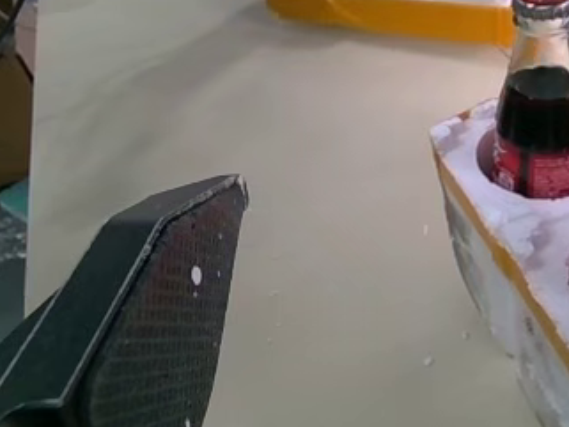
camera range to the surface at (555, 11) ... 265 mm.
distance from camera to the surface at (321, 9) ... 625 mm.
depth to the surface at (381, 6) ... 589 mm.
